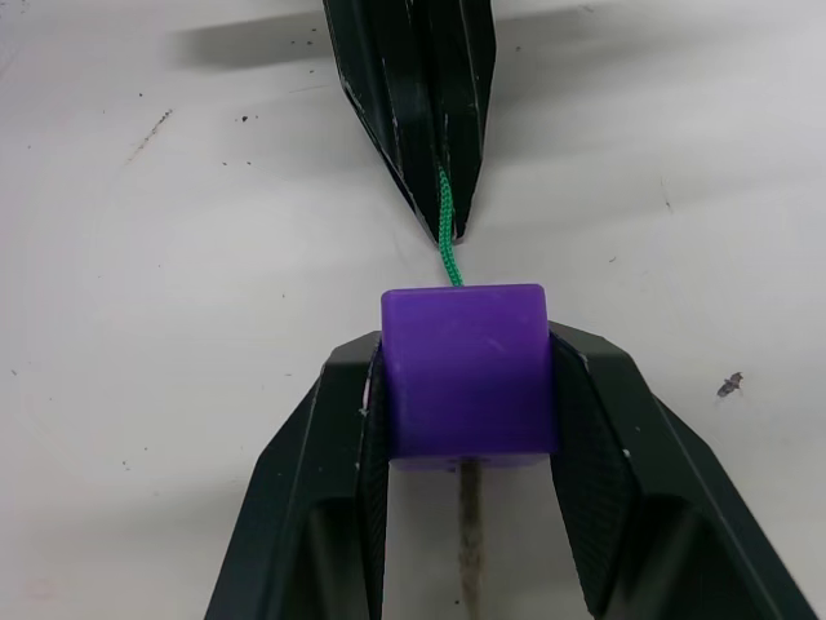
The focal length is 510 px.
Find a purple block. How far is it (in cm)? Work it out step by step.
Location: (467, 375)
Opposite edges: (463, 287), (472, 457)
Size in pixels = √((472 - 463)² + (457 - 287)²) = 170 px
True size ≈ 2.7 cm
Distance from the camera = focal length · true size / size in pixels = 510 · 2.7 / 170 = 8.1 cm
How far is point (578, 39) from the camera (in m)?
0.135
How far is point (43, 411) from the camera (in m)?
0.106
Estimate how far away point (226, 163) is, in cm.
12.6
